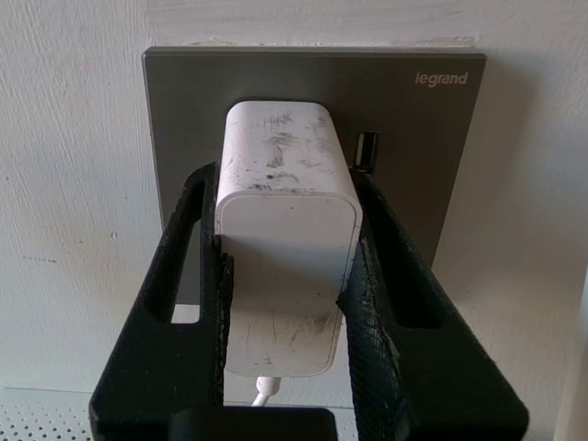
Side to side, the width of the white adapter is about 2.9 centimetres.
Between the white adapter and the dark grey wall socket, the greater distance from the camera belongs to the dark grey wall socket.
In the real world, the longest dimension of the white adapter is about 7.2 centimetres.
